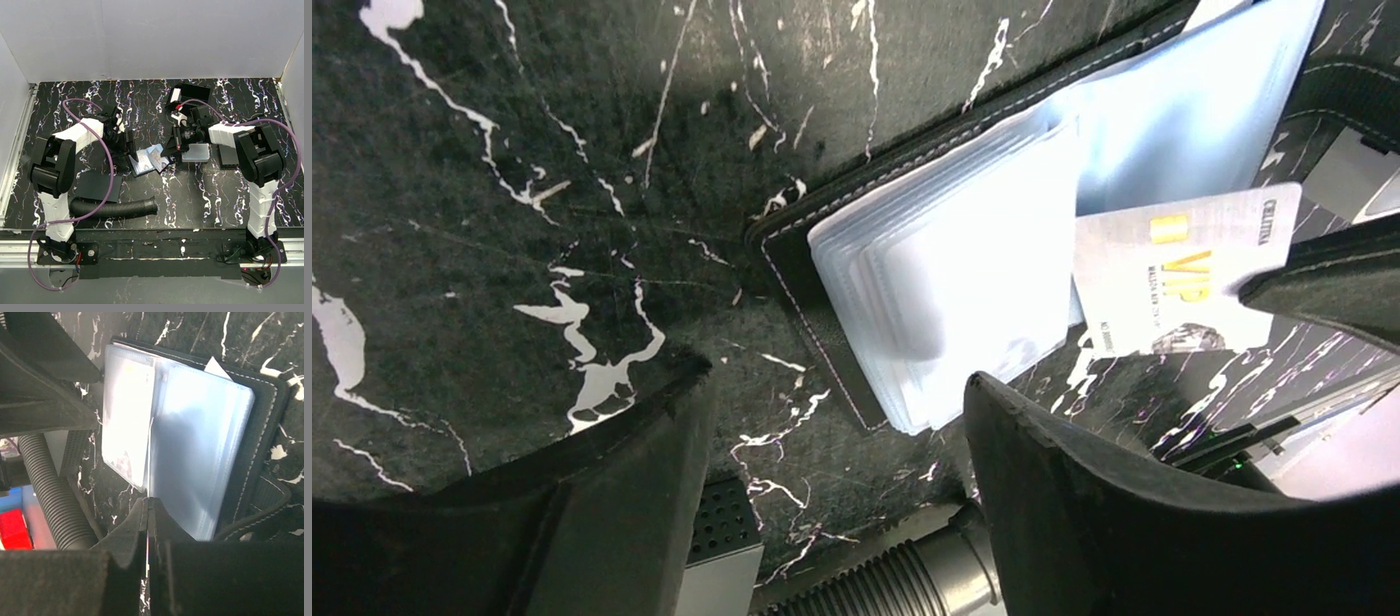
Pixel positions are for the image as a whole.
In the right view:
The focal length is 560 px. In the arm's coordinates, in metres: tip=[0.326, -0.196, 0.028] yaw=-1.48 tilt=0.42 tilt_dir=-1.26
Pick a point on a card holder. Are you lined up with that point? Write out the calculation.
Card holder: pixel (800, 276)
Where the gripper would land: (820, 347)
Offset right in the image ≈ -0.004 m
Offset up in the image ≈ 0.031 m
Image right, in the arm's axes = (cos(yaw), sin(yaw)) = (cos(-1.48), sin(-1.48)) = (0.091, -0.996)
Image up, in the arm's axes = (-sin(yaw), cos(yaw)) = (0.996, 0.091)
Move = offset right × image right + offset up × image up = -0.004 × (0.091, -0.996) + 0.031 × (0.996, 0.091) = (0.031, 0.007) m
Target = tip + move = (0.326, -0.196) + (0.031, 0.007) = (0.357, -0.189) m
Distance to move = √(0.031² + 0.007²) = 0.032 m
Lined up (within 0.02 m)? 0.032 ≥ 0.02, so no
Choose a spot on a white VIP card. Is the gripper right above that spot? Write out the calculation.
White VIP card: pixel (1184, 276)
Where the gripper would land: (820, 347)
Offset right in the image ≈ 0.105 m
Offset up in the image ≈ 0.011 m
Image right, in the arm's axes = (cos(yaw), sin(yaw)) = (cos(-1.48), sin(-1.48)) = (0.091, -0.996)
Image up, in the arm's axes = (-sin(yaw), cos(yaw)) = (0.996, 0.091)
Move = offset right × image right + offset up × image up = 0.105 × (0.091, -0.996) + 0.011 × (0.996, 0.091) = (0.021, -0.104) m
Target = tip + move = (0.326, -0.196) + (0.021, -0.104) = (0.347, -0.300) m
Distance to move = √(0.021² + (-0.104)²) = 0.106 m
Lined up (within 0.02 m)? 0.106 ≥ 0.02, so no
